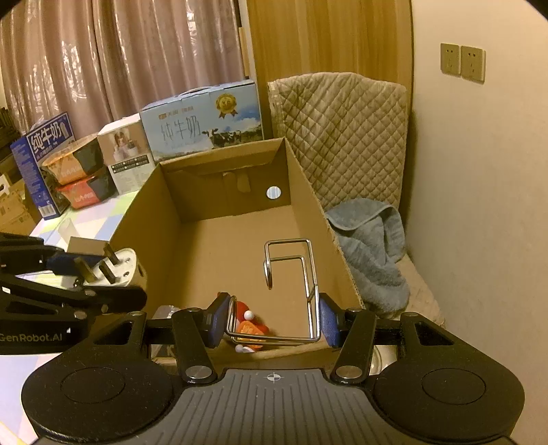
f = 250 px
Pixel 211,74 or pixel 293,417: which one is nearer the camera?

pixel 293,417

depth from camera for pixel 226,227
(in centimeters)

43.7 cm

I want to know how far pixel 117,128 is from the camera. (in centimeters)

49.2 cm

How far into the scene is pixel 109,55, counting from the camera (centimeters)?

98.3 cm

